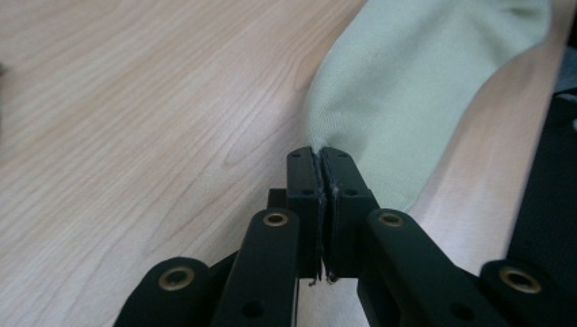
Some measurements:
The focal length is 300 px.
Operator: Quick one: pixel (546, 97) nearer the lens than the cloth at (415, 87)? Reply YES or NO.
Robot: NO
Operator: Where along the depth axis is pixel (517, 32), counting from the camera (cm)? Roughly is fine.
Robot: 18 centimeters
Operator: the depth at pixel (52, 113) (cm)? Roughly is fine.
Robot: 14 centimeters
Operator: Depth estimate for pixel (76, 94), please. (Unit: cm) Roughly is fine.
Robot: 15 centimeters
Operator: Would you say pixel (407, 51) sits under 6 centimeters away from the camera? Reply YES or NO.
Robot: NO
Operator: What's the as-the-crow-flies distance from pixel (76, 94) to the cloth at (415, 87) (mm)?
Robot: 177 millimeters
